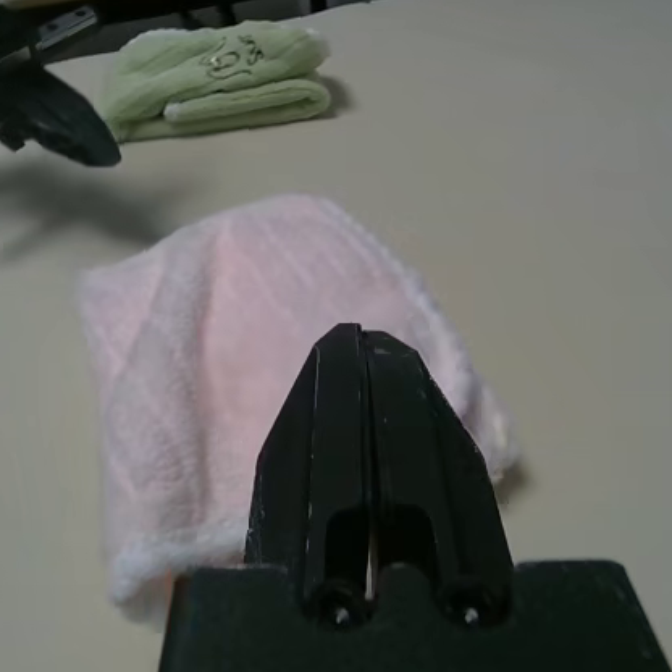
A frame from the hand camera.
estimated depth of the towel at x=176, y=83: 47 cm
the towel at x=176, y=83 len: 16 cm
